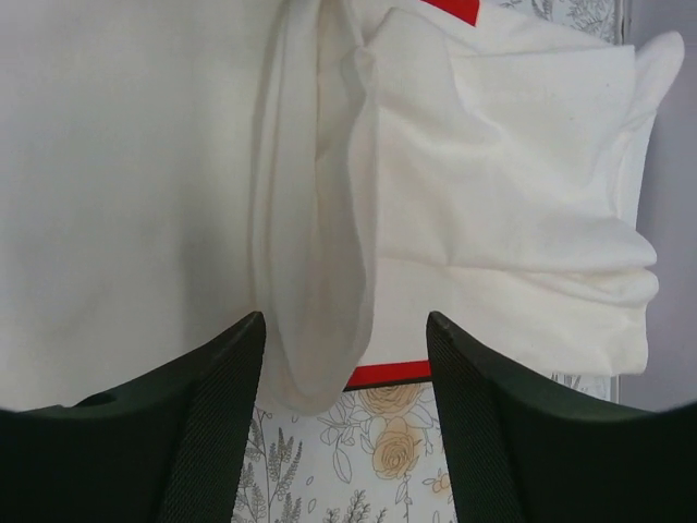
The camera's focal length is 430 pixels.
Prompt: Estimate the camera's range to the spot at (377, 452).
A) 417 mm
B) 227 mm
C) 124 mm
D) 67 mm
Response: B

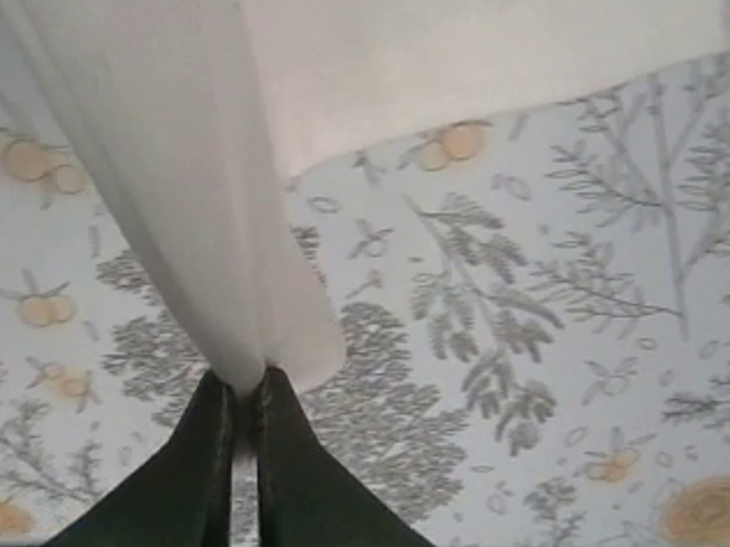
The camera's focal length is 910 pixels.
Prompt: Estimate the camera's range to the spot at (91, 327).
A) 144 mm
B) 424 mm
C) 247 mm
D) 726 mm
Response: C

